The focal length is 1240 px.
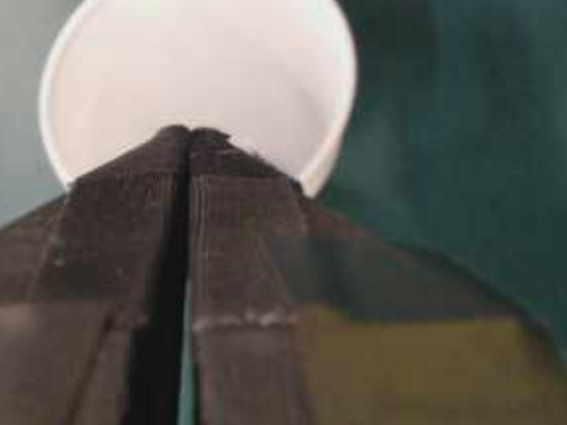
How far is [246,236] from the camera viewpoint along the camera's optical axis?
0.283ft

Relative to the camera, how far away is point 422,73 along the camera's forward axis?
370 millimetres

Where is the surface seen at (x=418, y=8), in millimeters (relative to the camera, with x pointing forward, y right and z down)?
(379, 42, -63)

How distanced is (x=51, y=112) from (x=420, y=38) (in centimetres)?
12.2

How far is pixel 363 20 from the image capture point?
1.247 ft

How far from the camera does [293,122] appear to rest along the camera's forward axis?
35.4cm

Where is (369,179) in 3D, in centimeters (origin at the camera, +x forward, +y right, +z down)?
(36.0, 2.5, -1.0)

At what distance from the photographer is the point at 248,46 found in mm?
346

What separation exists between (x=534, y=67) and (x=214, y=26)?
3.82 inches

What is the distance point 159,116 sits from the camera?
1.143ft

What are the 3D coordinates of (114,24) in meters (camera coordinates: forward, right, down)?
(0.327, -0.045, -0.050)

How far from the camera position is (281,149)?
0.354m

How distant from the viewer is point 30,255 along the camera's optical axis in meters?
0.082

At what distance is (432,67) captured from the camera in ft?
1.216
